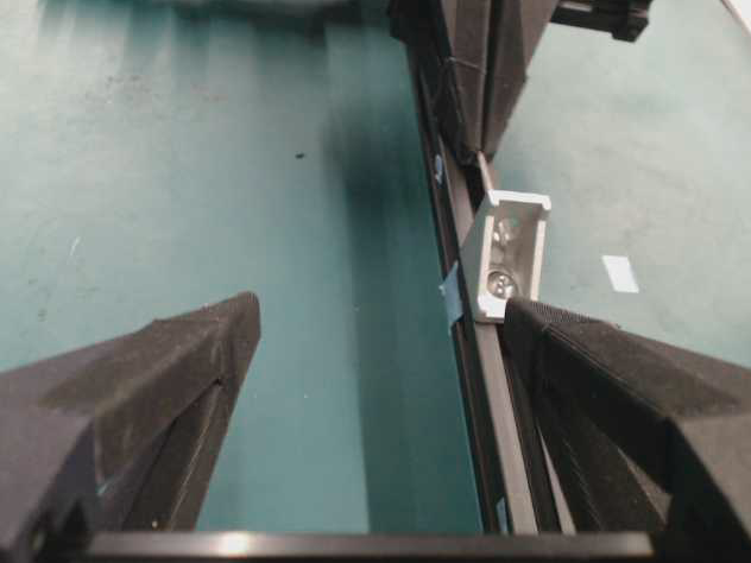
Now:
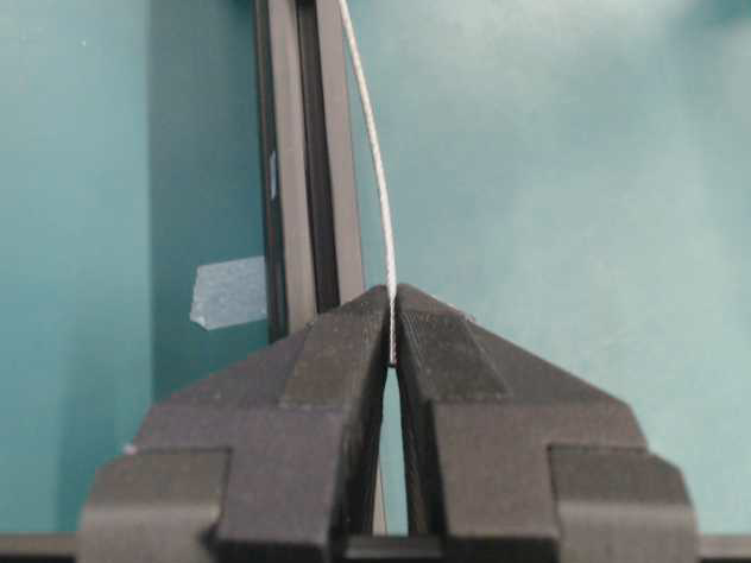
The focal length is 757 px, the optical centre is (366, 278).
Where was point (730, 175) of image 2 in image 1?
out of view
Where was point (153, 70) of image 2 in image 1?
[365, 416]
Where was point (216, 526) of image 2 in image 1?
moved
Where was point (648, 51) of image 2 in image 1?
out of view
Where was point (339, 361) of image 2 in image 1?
moved
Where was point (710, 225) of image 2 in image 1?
out of view
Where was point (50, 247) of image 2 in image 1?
out of view
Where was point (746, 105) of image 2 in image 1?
out of view
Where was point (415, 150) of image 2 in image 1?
hidden
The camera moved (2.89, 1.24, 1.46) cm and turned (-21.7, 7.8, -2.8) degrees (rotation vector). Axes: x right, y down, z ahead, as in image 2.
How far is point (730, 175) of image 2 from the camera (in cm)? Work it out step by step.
In image 1: out of view, so can't triangulate
Depth by eye ≈ 27.4 cm
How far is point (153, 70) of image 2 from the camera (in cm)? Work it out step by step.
In image 1: (365, 416)
Lens distortion: small
Without the rotation = (365, 416) rotated by (21.7, -7.8, 2.8) degrees = (260, 123)
Disparity in x = 260 − 153 = 107 px
Pixels from centre = 260 − 366 = -106 px
Depth = (focal length × move right − pixels from centre × move ahead) / disparity = (757 × 2.89 − (-106) × 1.46) / 107 = (2187.73 − (-154.76)) / 107 = 2342.49 / 107 = 21.9 cm
